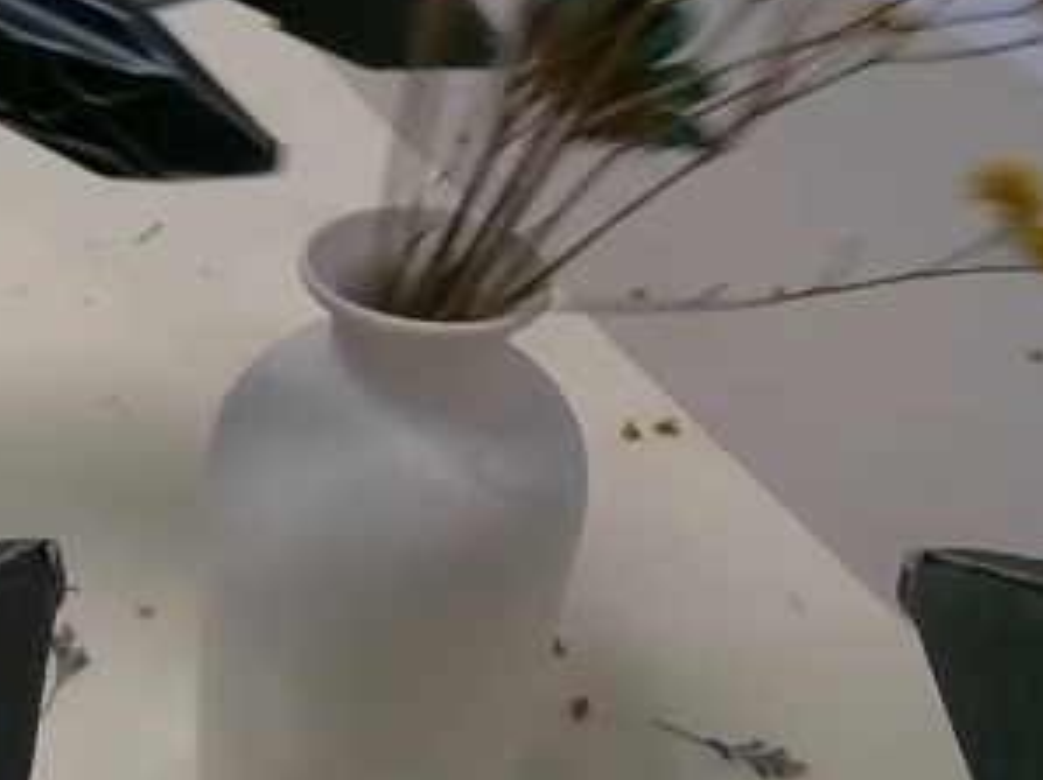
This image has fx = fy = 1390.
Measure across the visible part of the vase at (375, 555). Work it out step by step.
True span ≈ 7.1 cm
Opposite edges: (208, 549), (571, 564)
Apparent span = √((571 − 208)² + (564 − 549)²) = 363 px
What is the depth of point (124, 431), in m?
0.42
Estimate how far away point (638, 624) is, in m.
0.38
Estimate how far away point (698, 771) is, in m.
0.34
